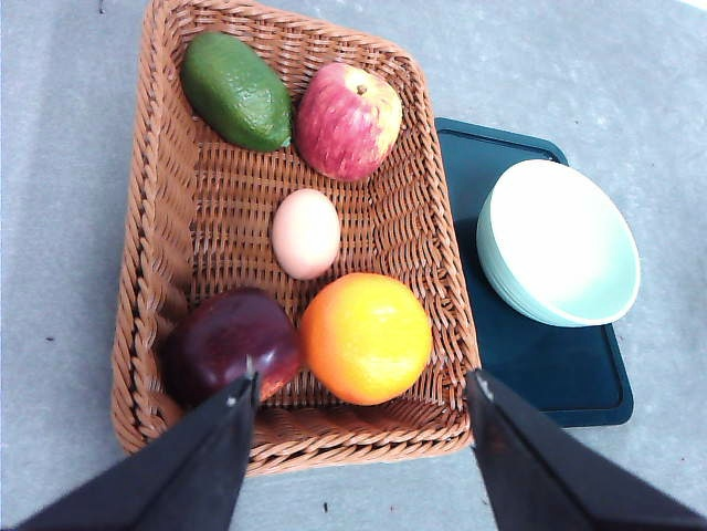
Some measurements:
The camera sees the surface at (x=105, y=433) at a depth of 27 centimeters.
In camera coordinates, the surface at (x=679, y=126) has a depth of 64 centimeters.
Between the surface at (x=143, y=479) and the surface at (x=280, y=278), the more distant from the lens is the surface at (x=280, y=278).
